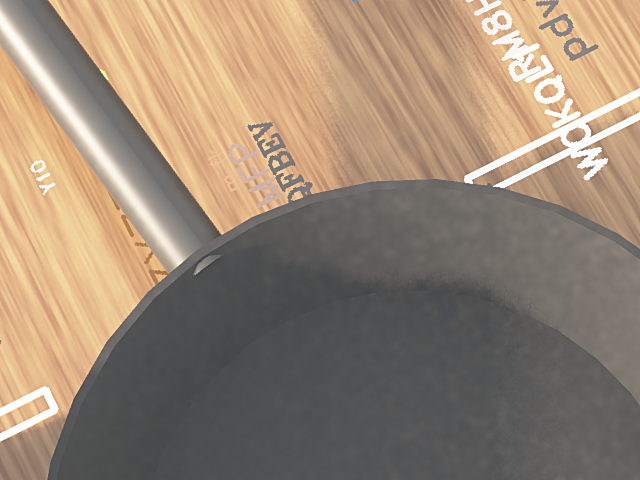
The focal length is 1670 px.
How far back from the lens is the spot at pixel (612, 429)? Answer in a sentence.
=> The spot at pixel (612, 429) lies at roughly 0.569 meters from the camera.
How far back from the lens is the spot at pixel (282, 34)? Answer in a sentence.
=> The spot at pixel (282, 34) lies at roughly 0.615 meters from the camera.
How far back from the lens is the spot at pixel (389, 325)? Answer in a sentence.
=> The spot at pixel (389, 325) lies at roughly 0.579 meters from the camera.
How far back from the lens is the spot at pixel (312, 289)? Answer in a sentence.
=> The spot at pixel (312, 289) lies at roughly 0.574 meters from the camera.
